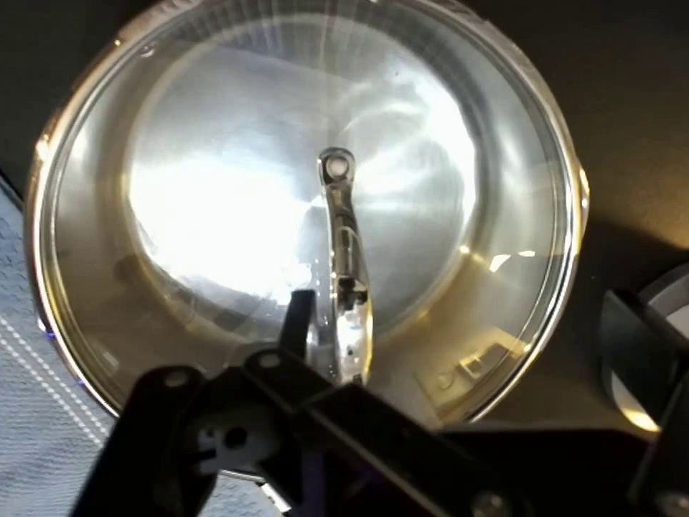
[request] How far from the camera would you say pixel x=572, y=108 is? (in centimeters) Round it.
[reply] 35
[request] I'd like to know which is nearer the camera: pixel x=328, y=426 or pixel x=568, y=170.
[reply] pixel x=328, y=426
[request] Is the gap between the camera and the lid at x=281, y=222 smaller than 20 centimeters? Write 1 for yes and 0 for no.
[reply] 0
